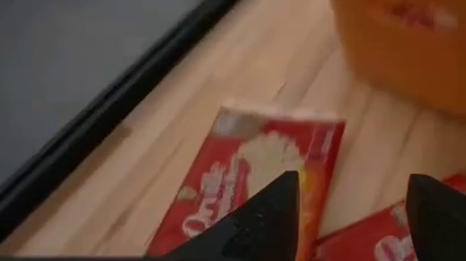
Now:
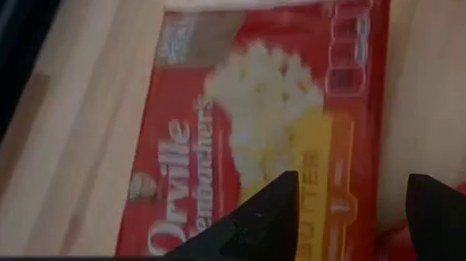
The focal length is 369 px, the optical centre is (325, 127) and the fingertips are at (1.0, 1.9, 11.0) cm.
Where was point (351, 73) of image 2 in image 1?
[320, 154]
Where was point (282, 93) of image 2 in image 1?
[282, 158]
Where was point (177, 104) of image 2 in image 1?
[220, 154]
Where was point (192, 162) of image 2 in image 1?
[222, 185]
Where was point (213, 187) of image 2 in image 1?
[231, 200]
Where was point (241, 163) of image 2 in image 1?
[251, 190]
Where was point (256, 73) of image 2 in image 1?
[270, 146]
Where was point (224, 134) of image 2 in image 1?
[244, 174]
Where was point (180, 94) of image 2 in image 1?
[223, 150]
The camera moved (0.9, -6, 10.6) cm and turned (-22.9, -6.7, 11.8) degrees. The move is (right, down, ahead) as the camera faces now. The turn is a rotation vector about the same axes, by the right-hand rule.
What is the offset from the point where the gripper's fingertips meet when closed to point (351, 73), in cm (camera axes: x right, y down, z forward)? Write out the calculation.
In image 1: (320, 154)
Lens distortion: small
Corrected for the turn = (320, 154) rotated by (22.9, 6.7, -11.8) degrees = (354, -2)
Shift in y = -2 - 73 = -75 px
Pixels from centre = -2 - 127 = -129 px
Depth = (focal length * move down - pixels from centre * move ahead) / shift = (369 * (-6) - (-129) * 10.6) / (-75) = (-2214 - (-1367.4)) / (-75) = -846.6 / (-75) = 11.3 cm
Right of the camera = (x - centre x) * depth / focal length = (351 - 325) * 11.3 / 369 = 0.8 cm
Down from the camera = (y - centre y) * depth / focal length = (73 - 127) * 11.3 / 369 = -1.7 cm
From the fingertips = (right, down, depth) - fingertips = (0.8, -1.7, 11.3) - (1.0, 1.9, 11.0) = (-0.2, -3.6, 0.3) cm
Would the fingertips close on that exact spot? no
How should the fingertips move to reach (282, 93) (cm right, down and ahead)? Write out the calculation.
In image 1: (282, 158)
Lens distortion: small
Corrected for the turn = (282, 158) rotated by (22.9, 6.7, -11.8) degrees = (316, 12)
Shift in y = 12 - 93 = -81 px
Pixels from centre = 12 - 127 = -115 px
Depth = (focal length * move down - pixels from centre * move ahead) / shift = (369 * (-6) - (-115) * 10.6) / (-81) = (-2214 - (-1219)) / (-81) = -995 / (-81) = 12.3 cm
Right of the camera = (x - centre x) * depth / focal length = (282 - 325) * 12.3 / 369 = -1.4 cm
Down from the camera = (y - centre y) * depth / focal length = (93 - 127) * 12.3 / 369 = -1.1 cm
From the fingertips = (right, down, depth) - fingertips = (-1.4, -1.1, 12.3) - (1.0, 1.9, 11.0) = (-2.4, -3.0, 1.3) cm
Would the fingertips close on that exact spot? no
